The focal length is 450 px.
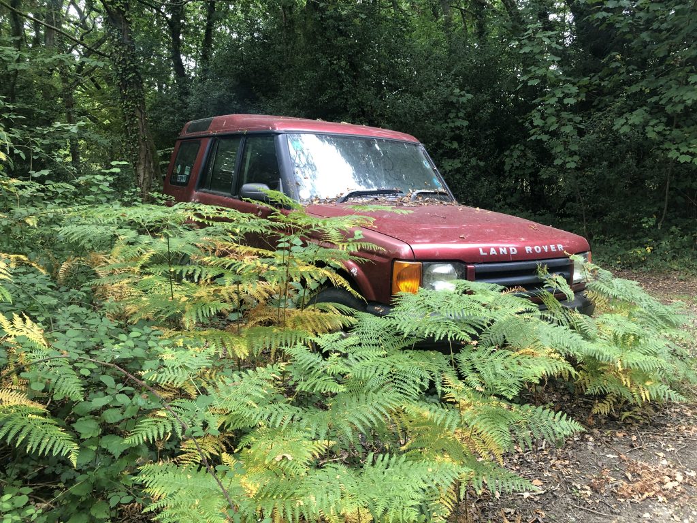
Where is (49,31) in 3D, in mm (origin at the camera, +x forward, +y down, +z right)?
(14898, -7636, -9944)

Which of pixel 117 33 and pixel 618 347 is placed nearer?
pixel 618 347

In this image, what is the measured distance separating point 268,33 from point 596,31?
976 cm

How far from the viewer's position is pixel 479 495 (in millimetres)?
2406

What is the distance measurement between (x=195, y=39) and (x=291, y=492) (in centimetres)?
2243

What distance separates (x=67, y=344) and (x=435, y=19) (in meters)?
19.6

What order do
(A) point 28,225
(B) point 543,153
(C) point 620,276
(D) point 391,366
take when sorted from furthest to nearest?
(B) point 543,153 > (C) point 620,276 > (A) point 28,225 > (D) point 391,366

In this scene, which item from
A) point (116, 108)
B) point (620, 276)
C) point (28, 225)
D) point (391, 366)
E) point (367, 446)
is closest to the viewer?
point (391, 366)

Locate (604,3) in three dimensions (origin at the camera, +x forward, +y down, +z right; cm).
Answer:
(850, -489, 486)

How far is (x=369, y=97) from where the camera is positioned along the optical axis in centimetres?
1120

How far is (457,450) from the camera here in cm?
200

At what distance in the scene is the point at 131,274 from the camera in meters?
2.83

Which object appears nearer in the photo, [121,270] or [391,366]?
[391,366]

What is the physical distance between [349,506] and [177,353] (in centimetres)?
100

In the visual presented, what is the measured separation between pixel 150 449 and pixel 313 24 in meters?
11.7

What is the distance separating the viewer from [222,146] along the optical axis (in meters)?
5.13

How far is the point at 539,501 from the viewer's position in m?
2.49

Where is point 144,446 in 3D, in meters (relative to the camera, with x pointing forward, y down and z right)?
(2.13, 0.88, -0.97)

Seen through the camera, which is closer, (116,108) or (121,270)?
(121,270)

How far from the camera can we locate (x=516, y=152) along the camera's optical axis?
36.2 feet

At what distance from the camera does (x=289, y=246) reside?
8.07 ft

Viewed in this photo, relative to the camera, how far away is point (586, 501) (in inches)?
97.9

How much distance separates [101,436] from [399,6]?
1631 centimetres
